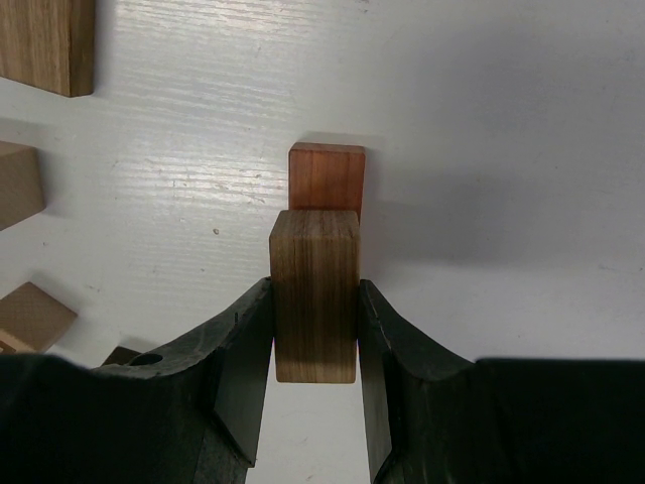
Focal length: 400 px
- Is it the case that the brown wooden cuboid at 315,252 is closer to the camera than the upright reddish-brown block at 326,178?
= yes
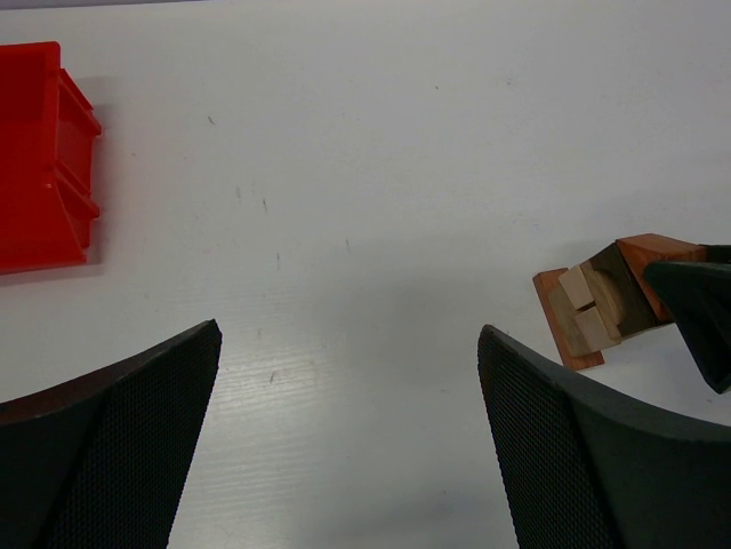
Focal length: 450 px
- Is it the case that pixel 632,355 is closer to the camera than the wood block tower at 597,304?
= no
